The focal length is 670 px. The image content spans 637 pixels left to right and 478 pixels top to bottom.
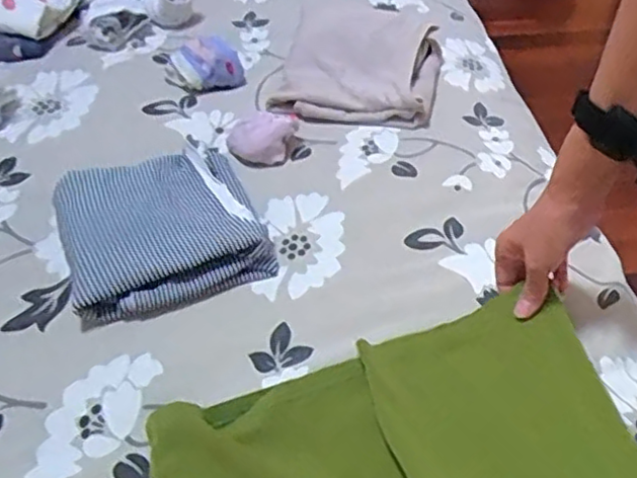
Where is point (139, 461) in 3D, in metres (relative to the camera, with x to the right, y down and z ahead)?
(-0.138, 0.177, 0.563)

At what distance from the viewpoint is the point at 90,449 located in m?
0.57

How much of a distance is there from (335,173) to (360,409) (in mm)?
320

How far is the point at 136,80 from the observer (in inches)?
36.65

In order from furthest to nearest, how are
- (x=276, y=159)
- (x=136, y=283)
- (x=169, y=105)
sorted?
(x=169, y=105) → (x=276, y=159) → (x=136, y=283)

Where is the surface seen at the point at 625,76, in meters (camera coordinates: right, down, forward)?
(0.217, -0.116, 0.446)

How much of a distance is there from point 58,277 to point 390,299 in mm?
322

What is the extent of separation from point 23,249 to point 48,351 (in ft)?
0.45

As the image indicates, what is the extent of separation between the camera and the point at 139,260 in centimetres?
65.9

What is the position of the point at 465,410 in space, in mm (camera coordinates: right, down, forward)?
(124, 145, 548)

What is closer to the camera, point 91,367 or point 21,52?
point 91,367

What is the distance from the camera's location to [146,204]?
27.87 inches

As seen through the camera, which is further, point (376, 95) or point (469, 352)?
point (376, 95)

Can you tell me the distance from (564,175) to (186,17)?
2.313 ft

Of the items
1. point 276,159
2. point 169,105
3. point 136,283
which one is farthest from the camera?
point 169,105

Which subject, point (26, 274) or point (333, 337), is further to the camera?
point (26, 274)

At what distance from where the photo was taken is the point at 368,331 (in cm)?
62.6

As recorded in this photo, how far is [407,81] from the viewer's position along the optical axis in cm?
84.5

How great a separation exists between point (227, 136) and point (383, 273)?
0.932 feet

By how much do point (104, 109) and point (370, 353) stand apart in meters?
0.51

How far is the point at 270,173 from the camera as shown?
0.79 meters

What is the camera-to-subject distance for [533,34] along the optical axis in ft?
7.46

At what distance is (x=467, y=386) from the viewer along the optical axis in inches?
22.06
